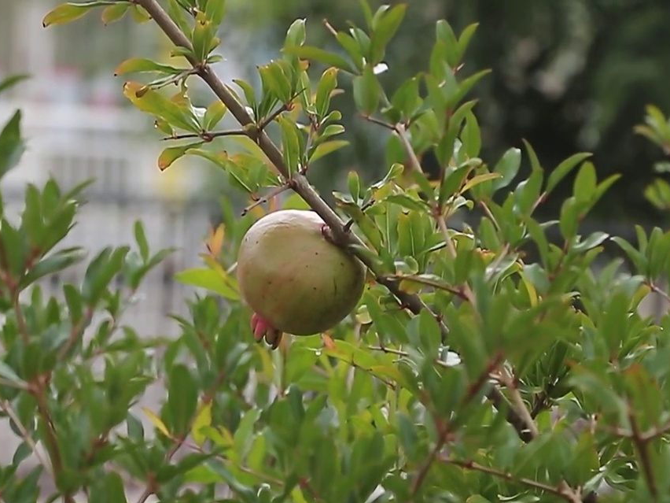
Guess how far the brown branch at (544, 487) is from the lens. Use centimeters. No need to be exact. Roughly 74 centimeters from the viewpoint.
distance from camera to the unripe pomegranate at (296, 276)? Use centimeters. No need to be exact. Around 84 centimeters.
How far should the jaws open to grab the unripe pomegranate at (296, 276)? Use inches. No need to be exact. That'd be about 3 inches.
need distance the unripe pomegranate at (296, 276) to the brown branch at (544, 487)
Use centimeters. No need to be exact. Roughly 17 centimeters.
